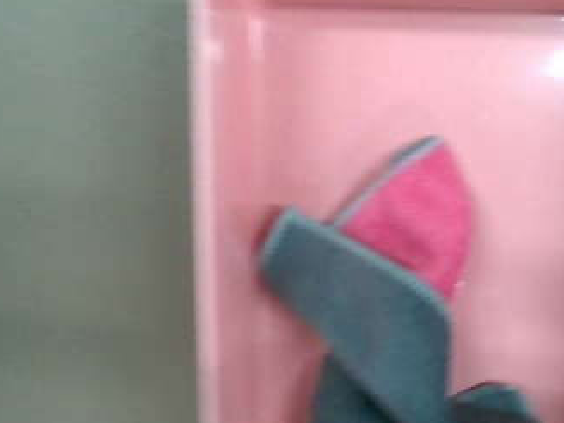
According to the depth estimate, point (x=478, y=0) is 318 mm from the camera.
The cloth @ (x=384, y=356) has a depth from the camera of 352 mm.
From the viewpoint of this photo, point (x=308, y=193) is 368 mm away.
